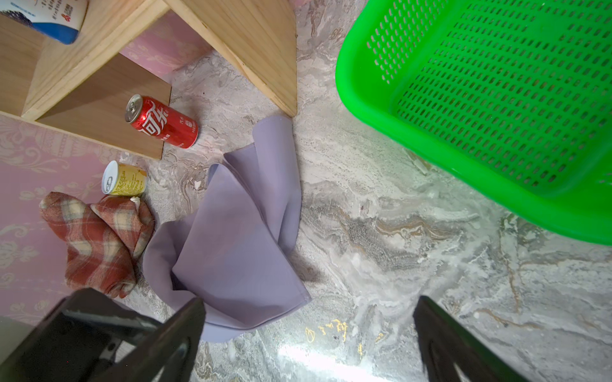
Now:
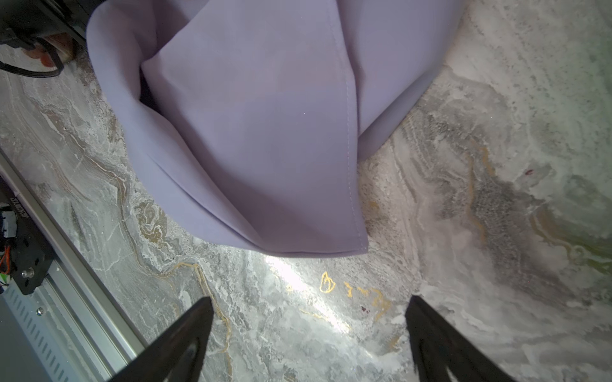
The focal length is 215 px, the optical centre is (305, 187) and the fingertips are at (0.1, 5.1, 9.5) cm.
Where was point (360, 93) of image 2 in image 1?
[267, 222]
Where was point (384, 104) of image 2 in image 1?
[280, 220]
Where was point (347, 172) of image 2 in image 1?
[281, 261]
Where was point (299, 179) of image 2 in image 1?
[260, 279]
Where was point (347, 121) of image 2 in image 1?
[267, 238]
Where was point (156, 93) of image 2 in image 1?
[182, 279]
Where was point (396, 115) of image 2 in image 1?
[294, 218]
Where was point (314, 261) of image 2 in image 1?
[297, 324]
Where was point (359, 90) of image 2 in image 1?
[266, 221]
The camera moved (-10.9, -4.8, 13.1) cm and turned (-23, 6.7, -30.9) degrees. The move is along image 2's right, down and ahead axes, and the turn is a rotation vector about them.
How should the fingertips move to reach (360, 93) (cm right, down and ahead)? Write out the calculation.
In image 1: (267, 222)
Lens distortion: small
With the camera's turn undone = (267, 222) rotated by (23, -6.7, 30.9) degrees = (250, 105)
Shift in x = 250 - 360 = -110 px
Pixels from centre = 250 - 305 = -55 px
Depth = (focal length · move right - pixels from centre · move ahead) / shift = (215 · (-10.9) - (-55) · 13.1) / (-110) = (-2343.5 - (-720.5)) / (-110) = -1623 / (-110) = 14.8 cm
Right of the camera ≈ 3.8 cm
Down from the camera ≈ -6.0 cm
Offset = (right, down, depth) - fingertips = (3.8, -6.0, 14.8) - (0.1, 5.1, 9.5) = (3.7, -11.1, 5.3) cm
If I closed now, would that point be between the fingertips? no
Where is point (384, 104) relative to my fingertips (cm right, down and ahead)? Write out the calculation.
In image 1: (280, 220)
Lens distortion: small
With the camera's turn undone = (280, 220) rotated by (23, -6.7, 30.9) degrees = (263, 110)
Shift in x = 263 - 384 = -121 px
Pixels from centre = 263 - 305 = -42 px
Depth = (focal length · move right - pixels from centre · move ahead) / shift = (215 · (-10.9) - (-42) · 13.1) / (-121) = (-2343.5 - (-550.2)) / (-121) = -1793.3 / (-121) = 14.8 cm
Right of the camera ≈ 5.4 cm
Down from the camera ≈ -5.3 cm
Offset = (right, down, depth) - fingertips = (5.4, -5.3, 14.8) - (0.1, 5.1, 9.5) = (5.3, -10.4, 5.3) cm
If I closed now, would that point be between the fingertips? no
